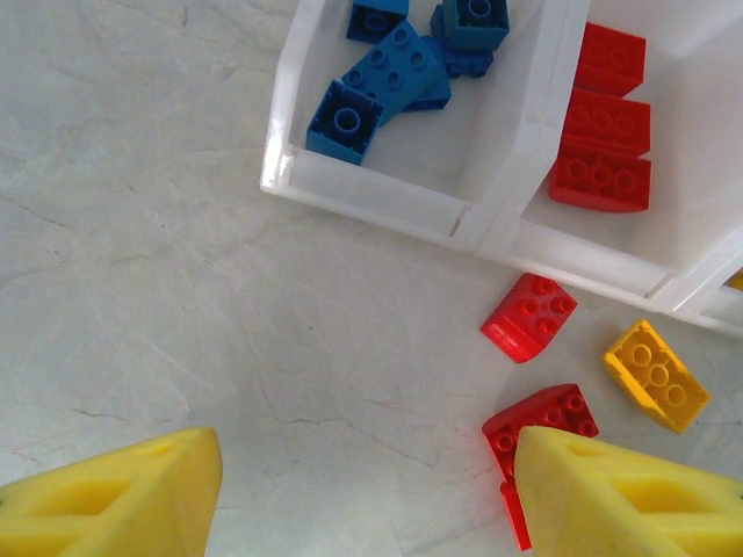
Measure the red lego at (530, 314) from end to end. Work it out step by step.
Real size ≈ 5.0 cm
Endpoints: (502, 350), (556, 283)
Size in pixels = √((556 − 502)² + (350 − 283)²) = 86 px
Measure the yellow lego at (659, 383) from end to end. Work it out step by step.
Real size ≈ 6.4 cm
Endpoints: (620, 339), (692, 419)
Size in pixels = √((692 − 620)² + (419 − 339)²) = 108 px
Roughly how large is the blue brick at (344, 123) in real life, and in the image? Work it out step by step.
Real size ≈ 3.5 cm
Endpoints: (329, 155), (360, 94)
Size in pixels = √((360 − 329)² + (155 − 94)²) = 68 px
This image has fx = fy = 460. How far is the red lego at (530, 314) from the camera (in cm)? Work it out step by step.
Distance from the camera = focal length × real size / size in pixels = 460 × 5.0 / 86 = 26.7 cm
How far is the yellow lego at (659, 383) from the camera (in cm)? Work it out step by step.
Distance from the camera = focal length × real size / size in pixels = 460 × 6.4 / 108 = 27.3 cm
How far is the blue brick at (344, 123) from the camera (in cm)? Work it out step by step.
Distance from the camera = focal length × real size / size in pixels = 460 × 3.5 / 68 = 23.7 cm
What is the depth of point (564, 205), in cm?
29.2
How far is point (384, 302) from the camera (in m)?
0.269
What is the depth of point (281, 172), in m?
0.229
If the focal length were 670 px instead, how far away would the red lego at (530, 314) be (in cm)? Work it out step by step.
Distance from the camera = focal length × real size / size in pixels = 670 × 5.0 / 86 = 39.0 cm
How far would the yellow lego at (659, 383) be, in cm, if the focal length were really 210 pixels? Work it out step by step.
Distance from the camera = focal length × real size / size in pixels = 210 × 6.4 / 108 = 12.4 cm
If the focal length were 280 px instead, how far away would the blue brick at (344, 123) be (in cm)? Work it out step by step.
Distance from the camera = focal length × real size / size in pixels = 280 × 3.5 / 68 = 14.4 cm
